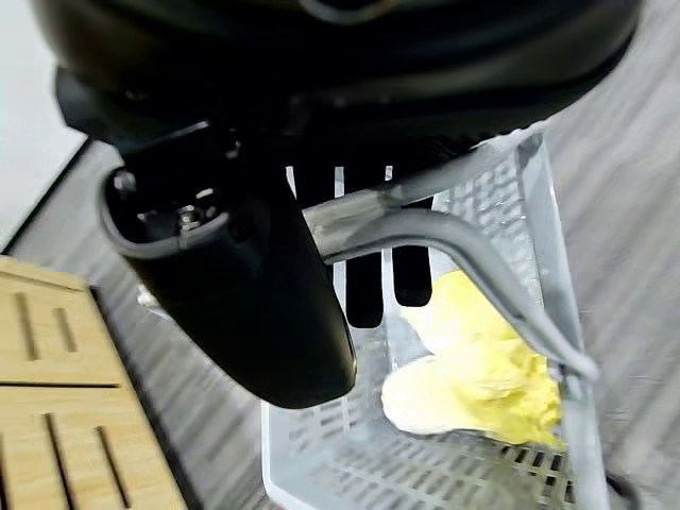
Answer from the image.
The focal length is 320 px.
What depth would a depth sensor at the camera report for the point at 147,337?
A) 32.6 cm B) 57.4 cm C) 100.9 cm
C)
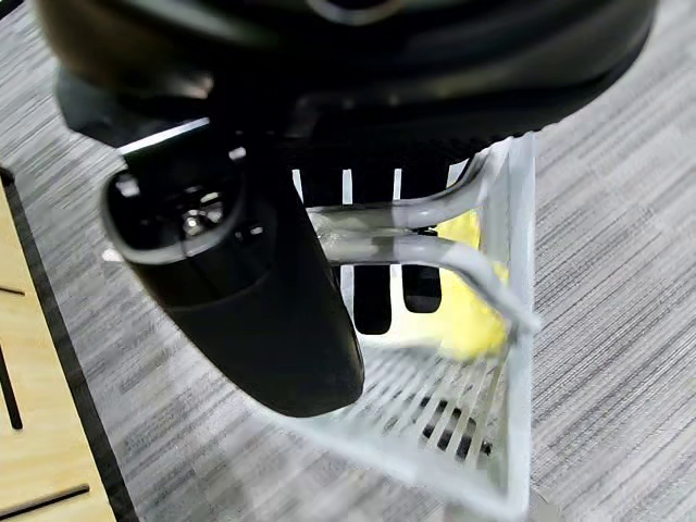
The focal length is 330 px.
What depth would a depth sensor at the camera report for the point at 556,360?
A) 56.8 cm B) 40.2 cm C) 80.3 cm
A)
